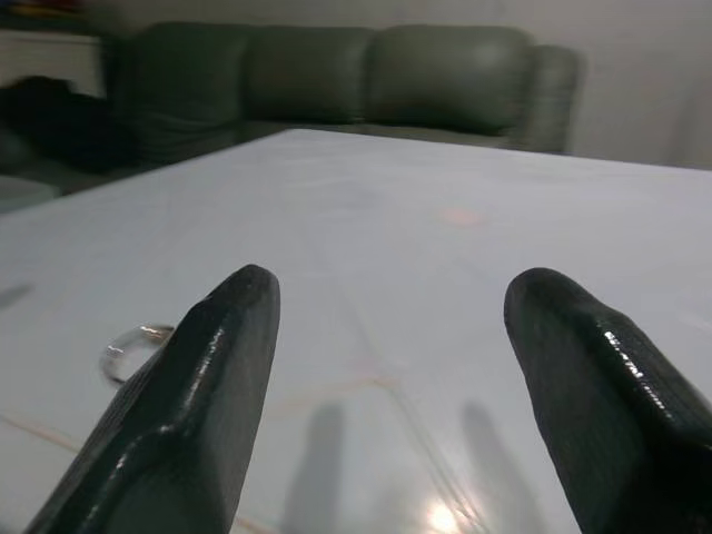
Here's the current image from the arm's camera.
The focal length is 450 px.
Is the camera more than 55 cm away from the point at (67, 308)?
no

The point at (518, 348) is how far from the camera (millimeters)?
101 mm

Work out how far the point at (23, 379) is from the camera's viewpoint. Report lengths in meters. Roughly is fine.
0.22 m

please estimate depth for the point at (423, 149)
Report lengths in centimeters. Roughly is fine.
83 cm

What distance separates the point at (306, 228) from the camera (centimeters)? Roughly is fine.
42 cm

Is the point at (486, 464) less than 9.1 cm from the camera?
no

